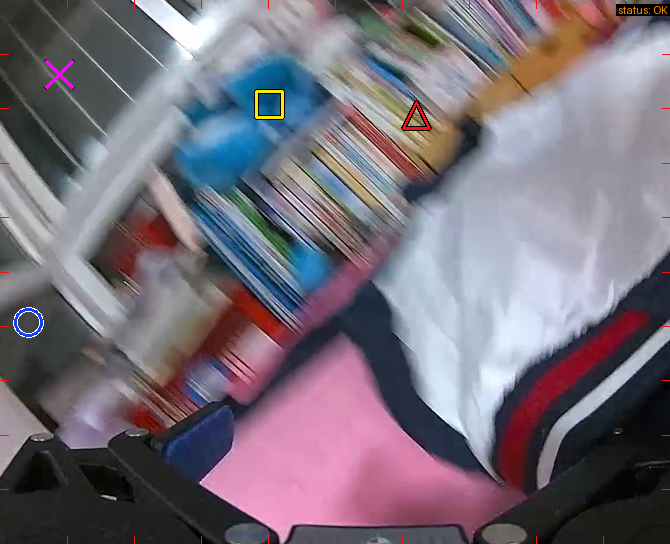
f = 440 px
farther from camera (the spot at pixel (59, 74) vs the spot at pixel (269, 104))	the spot at pixel (59, 74)
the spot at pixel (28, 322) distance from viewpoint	779 millimetres
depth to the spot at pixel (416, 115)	794 millimetres
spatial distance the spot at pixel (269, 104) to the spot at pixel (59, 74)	750 millimetres
